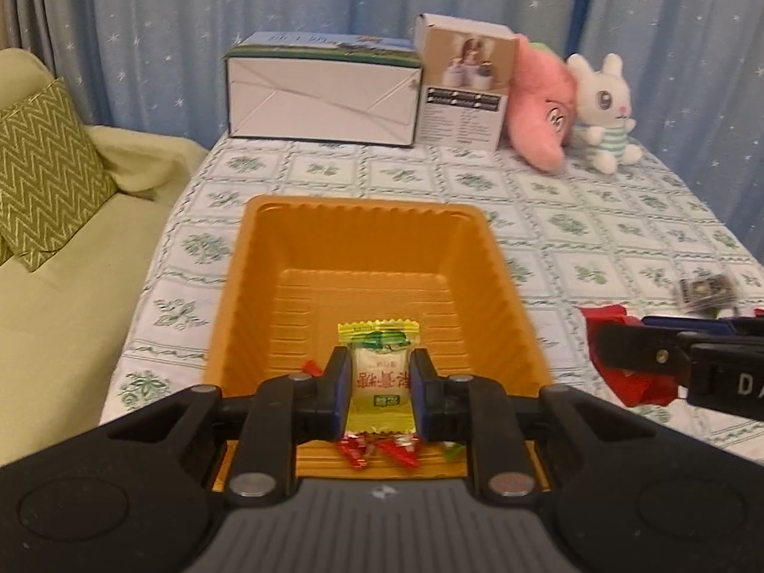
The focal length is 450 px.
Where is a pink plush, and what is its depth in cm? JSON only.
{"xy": [541, 107], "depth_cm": 62.9}
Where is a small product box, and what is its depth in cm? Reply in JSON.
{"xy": [293, 85], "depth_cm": 57.2}
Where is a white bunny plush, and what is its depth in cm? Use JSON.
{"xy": [603, 98], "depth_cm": 59.3}
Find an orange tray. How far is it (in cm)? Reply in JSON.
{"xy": [313, 264], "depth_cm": 41.0}
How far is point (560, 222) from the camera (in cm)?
52.3
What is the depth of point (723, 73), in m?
0.72
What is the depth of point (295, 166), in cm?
56.0
